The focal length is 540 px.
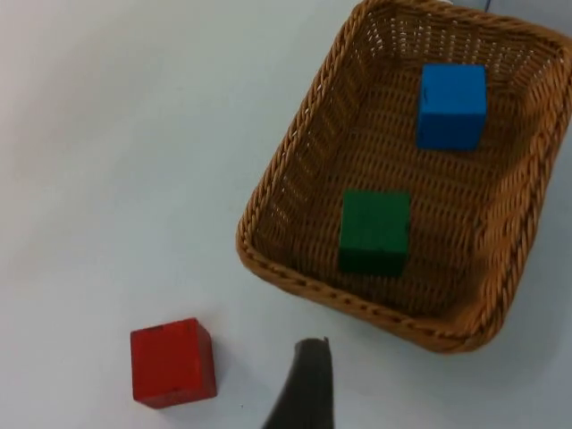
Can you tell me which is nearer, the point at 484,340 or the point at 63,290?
the point at 484,340

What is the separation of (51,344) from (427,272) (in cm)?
30.9

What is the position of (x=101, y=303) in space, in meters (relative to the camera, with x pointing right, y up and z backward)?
(-0.154, -0.062, -0.460)

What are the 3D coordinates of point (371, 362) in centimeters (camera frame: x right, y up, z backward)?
(6.6, -10.1, -41.5)

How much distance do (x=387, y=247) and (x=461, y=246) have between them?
0.085m

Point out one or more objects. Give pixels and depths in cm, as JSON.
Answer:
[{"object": "basket", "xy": [287, 178], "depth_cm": 43.4}, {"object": "red cube", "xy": [172, 362], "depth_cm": 38.4}]

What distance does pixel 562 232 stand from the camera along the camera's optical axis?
0.445m

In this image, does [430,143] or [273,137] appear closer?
[430,143]

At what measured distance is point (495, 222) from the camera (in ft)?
1.370

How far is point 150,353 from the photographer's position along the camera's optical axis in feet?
1.274

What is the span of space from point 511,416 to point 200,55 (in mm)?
438

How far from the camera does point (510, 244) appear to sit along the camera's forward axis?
376mm

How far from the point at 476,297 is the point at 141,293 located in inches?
10.47

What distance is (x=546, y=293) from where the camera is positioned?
1.393ft

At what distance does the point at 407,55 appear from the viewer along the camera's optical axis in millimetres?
515

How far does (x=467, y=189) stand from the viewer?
45.8 centimetres

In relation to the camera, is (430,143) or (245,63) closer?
(430,143)

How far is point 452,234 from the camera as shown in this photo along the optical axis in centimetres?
44.2
